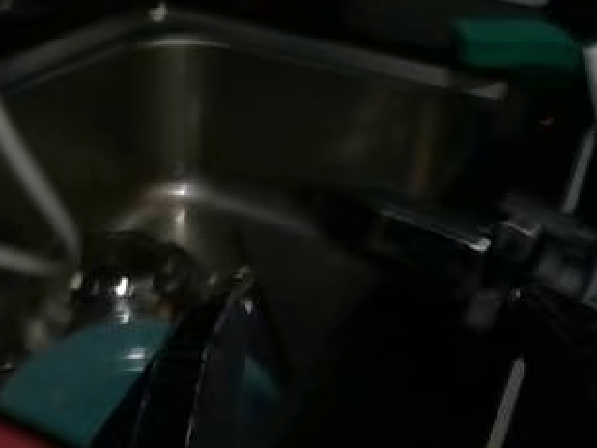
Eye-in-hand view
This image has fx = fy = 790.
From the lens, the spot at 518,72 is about 68.7 cm away.
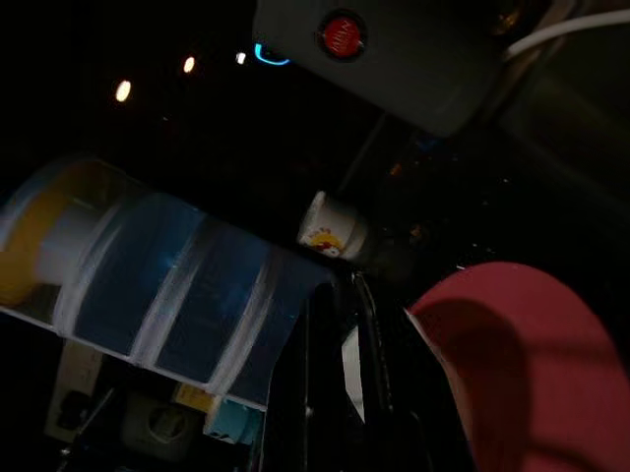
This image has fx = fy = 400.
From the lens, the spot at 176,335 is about 52.5 cm away.
